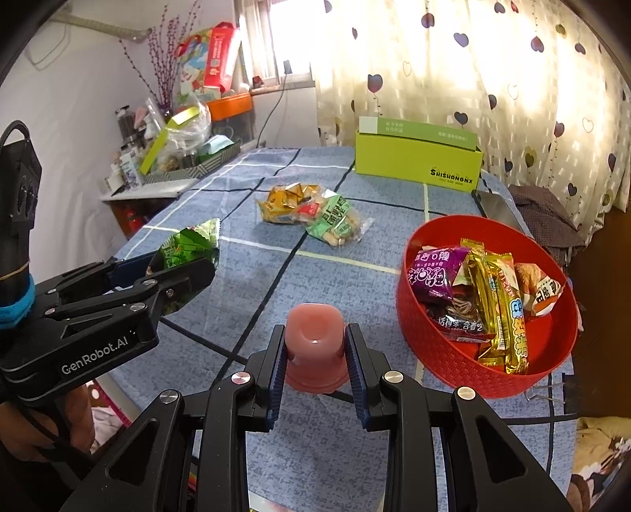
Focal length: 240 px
measured depth of the red basket (meters): 0.154
measured depth of the phone (meters): 0.350
measured depth of the pink jelly cup (meters): 0.097
the pink jelly cup aperture needed (meters): 0.026
